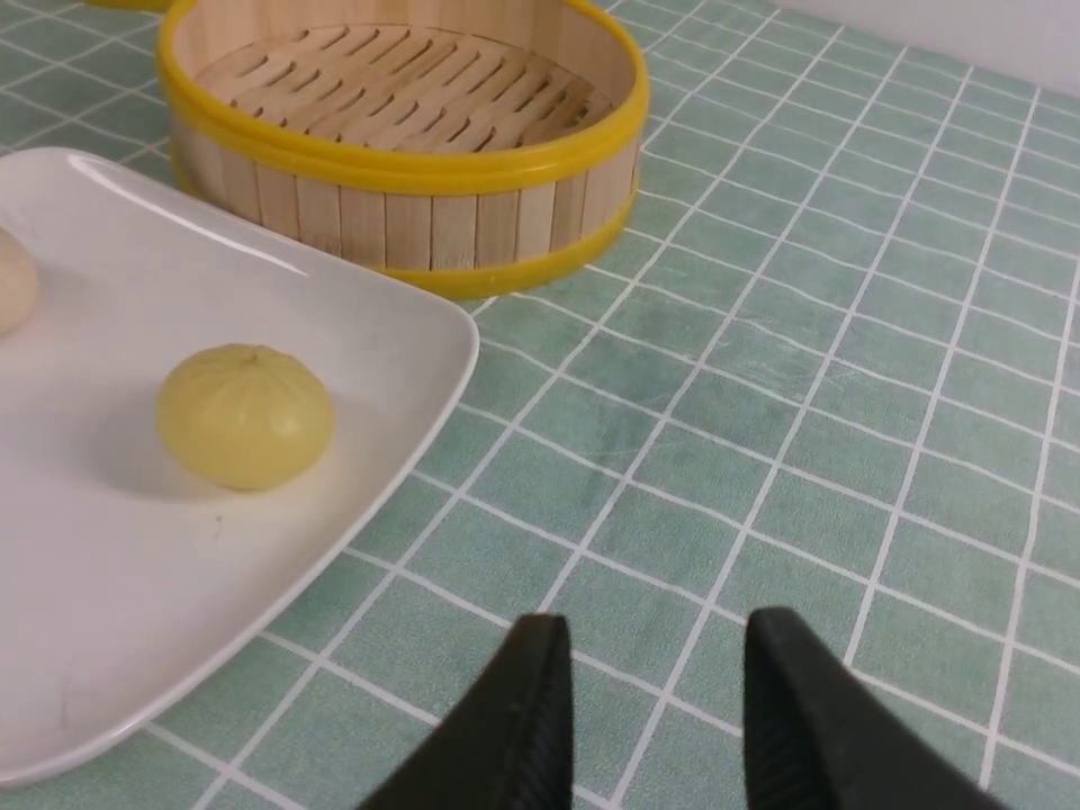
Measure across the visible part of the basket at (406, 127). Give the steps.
True size ≈ 20.5 cm
Edges: (171, 149), (638, 149)
Size in the image = 638 - 171 = 467 px
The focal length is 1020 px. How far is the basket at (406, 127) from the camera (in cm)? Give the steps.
Depth = focal length × true size / size in the image = 1020 × 20.5 / 467 = 44.8 cm
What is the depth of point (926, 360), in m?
0.462
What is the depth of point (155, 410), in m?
0.334
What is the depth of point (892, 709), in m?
0.324
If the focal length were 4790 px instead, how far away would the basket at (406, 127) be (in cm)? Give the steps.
Depth = focal length × true size / size in the image = 4790 × 20.5 / 467 = 210.3 cm
